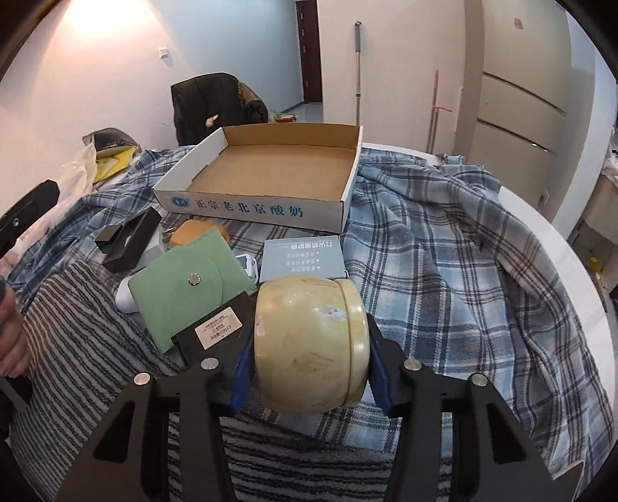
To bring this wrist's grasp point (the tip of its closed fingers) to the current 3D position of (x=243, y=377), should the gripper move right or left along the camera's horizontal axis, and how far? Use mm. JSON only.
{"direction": "left", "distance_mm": 25}

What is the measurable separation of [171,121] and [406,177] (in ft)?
6.978

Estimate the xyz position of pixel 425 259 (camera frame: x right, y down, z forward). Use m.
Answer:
(0.098, 0.001, 0.180)

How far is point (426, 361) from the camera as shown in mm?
136

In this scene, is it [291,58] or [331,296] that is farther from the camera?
[291,58]

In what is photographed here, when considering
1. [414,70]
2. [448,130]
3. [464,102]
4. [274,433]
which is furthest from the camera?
[448,130]

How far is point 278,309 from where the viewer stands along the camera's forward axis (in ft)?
0.306

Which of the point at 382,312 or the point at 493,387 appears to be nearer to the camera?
the point at 493,387

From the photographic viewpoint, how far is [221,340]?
0.456 feet

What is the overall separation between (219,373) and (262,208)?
0.172m

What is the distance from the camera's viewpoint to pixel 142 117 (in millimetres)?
1269

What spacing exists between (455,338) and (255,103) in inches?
60.21

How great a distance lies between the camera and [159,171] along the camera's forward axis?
34.3cm

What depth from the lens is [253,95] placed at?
1.210 meters

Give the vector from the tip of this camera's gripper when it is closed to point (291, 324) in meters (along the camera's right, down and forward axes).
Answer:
(-0.008, -0.011, -0.041)

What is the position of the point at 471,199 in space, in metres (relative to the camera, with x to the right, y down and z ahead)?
(0.163, -0.058, 0.191)

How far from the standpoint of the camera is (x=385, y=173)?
11.57 inches

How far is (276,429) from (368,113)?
168.3 cm

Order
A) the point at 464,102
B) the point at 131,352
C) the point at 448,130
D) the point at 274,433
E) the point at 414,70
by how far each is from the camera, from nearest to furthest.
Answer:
1. the point at 274,433
2. the point at 131,352
3. the point at 464,102
4. the point at 414,70
5. the point at 448,130

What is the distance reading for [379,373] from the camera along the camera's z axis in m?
0.078

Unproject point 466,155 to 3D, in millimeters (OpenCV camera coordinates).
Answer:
(824, -533, 947)

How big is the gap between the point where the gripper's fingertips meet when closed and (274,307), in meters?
0.041

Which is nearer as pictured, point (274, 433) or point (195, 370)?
point (195, 370)

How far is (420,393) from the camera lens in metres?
0.060

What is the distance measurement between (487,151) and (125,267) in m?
1.350

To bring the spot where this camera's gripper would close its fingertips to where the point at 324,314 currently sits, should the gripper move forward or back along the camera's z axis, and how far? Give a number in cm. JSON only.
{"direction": "back", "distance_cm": 3.6}

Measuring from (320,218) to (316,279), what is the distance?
0.110 metres
